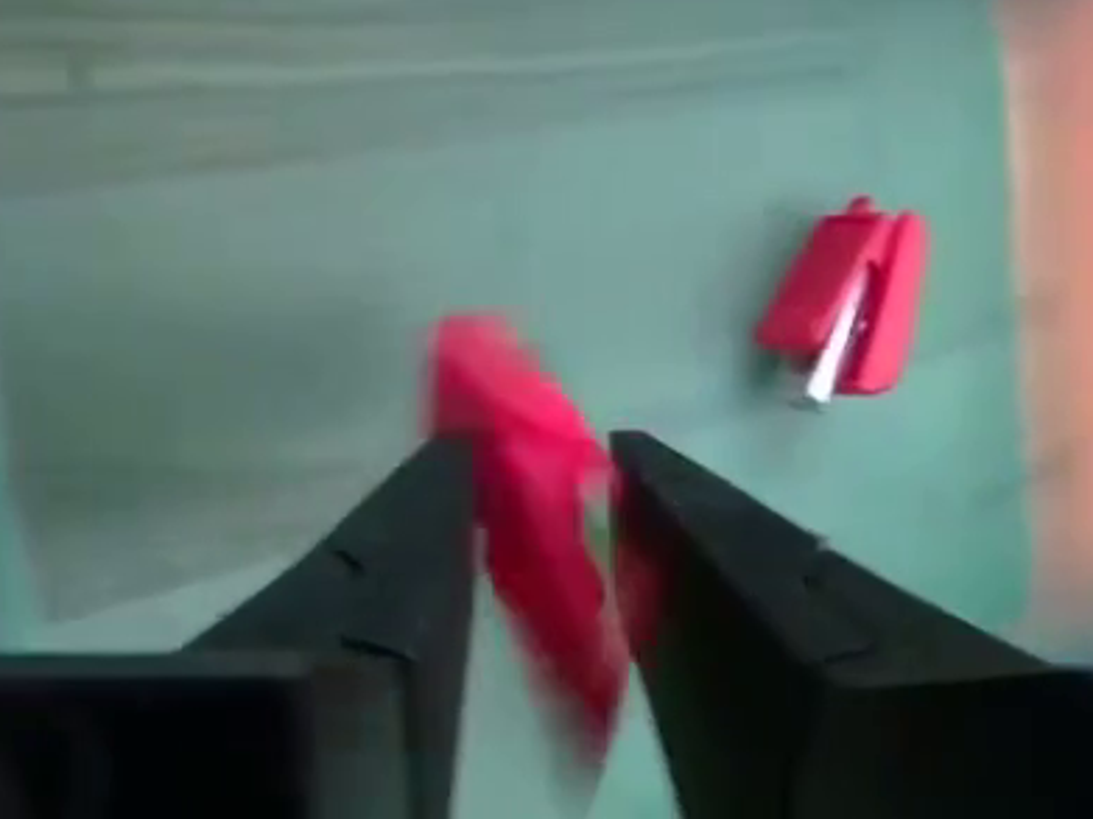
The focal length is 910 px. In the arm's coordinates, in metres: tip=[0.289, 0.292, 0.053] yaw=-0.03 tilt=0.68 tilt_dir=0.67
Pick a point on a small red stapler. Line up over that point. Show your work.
Small red stapler: at (837, 325)
Going straight down, the gripper lands at: (374, 458)
Error right in the image ~ 0.089 m
Error up in the image ~ 0.024 m
Image right, in the arm's axes = (cos(yaw), sin(yaw)) = (cos(-0.03), sin(-0.03)) = (1.000, -0.030)
Image up, in the arm's axes = (-sin(yaw), cos(yaw)) = (0.030, 1.000)
Move = error right * image right + error up * image up = 0.089 * (1.000, -0.030) + 0.024 * (0.030, 1.000) = (0.090, 0.021) m
Goal = tip + move = (0.289, 0.292) + (0.090, 0.021) = (0.379, 0.313) m
Length of the move = sqrt(0.090**2 + 0.021**2) = 0.092 m
Lined up before moving (within 0.02 m)? 0.092 >= 0.02, so no
